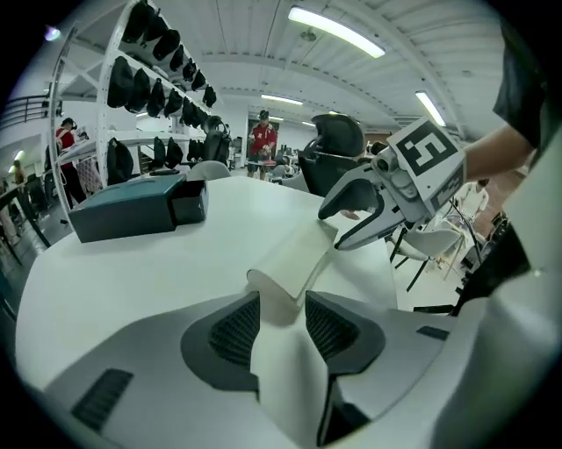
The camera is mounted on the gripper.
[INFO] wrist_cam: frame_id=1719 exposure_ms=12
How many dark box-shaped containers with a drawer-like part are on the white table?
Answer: One
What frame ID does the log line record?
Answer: 1719
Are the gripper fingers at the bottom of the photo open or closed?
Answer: Open, with a gap between them
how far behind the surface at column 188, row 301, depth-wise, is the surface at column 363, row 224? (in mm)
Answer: 53 millimetres
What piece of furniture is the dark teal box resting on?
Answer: A white table
